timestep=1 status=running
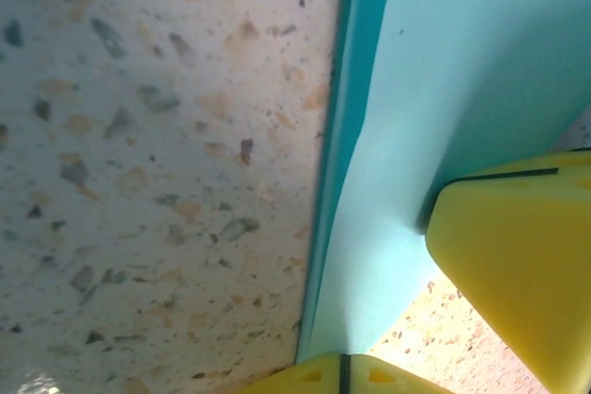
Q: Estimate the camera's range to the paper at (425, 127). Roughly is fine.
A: Around 7 centimetres.
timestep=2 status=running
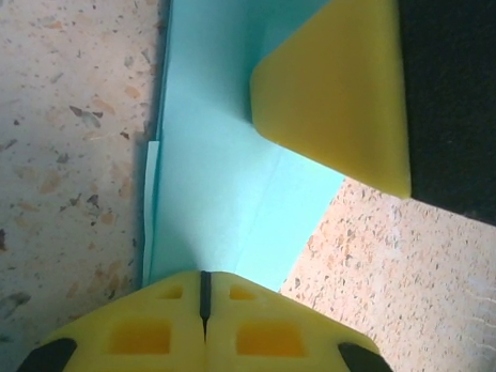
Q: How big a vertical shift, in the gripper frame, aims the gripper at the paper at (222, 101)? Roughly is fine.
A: Up 4 centimetres.
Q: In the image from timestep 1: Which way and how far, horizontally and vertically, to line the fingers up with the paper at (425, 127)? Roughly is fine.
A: Right 1 centimetre; up 5 centimetres.
